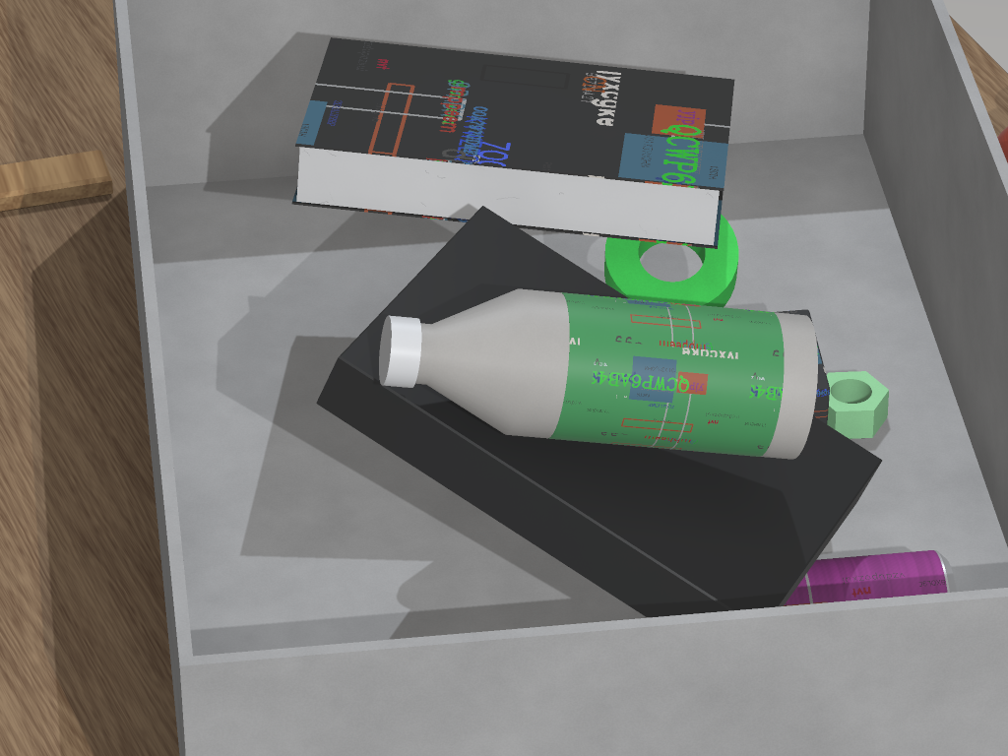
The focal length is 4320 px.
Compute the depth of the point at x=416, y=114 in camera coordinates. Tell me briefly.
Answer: Estimated at 2.06 m.
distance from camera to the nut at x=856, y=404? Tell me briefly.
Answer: Roughly 2.09 m.
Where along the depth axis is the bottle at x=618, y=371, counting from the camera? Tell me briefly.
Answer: Close to 1.84 m.
